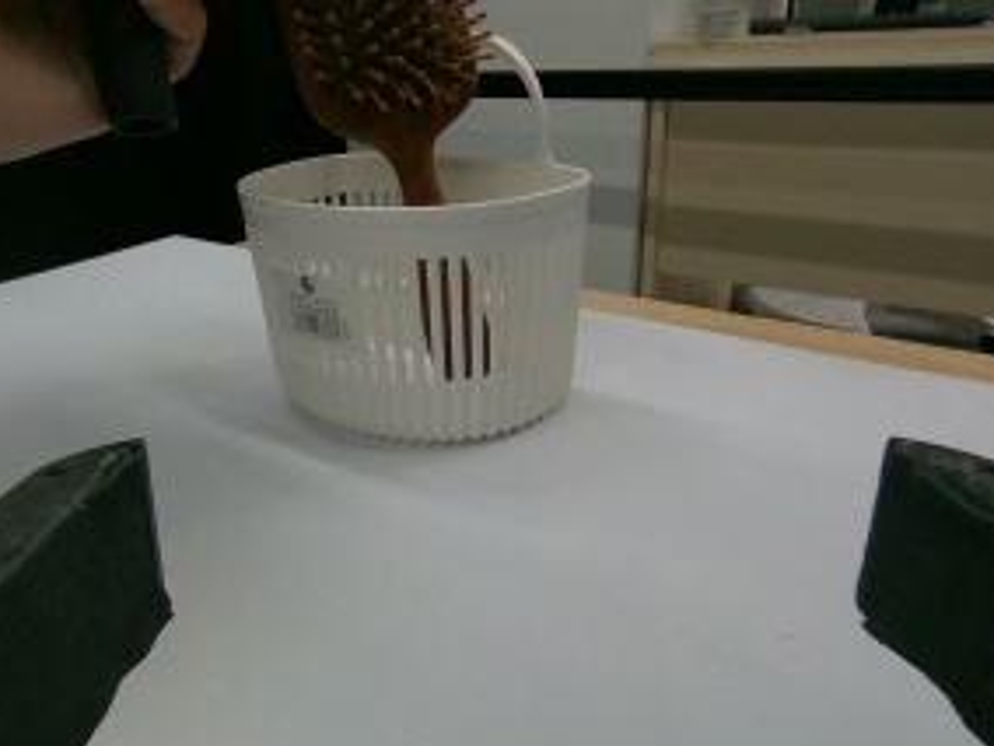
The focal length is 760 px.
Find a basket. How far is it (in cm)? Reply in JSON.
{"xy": [421, 295], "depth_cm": 29.1}
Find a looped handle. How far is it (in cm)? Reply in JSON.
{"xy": [498, 43], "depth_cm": 33.9}
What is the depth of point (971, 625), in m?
0.076
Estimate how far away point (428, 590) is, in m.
0.244
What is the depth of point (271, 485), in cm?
30.5
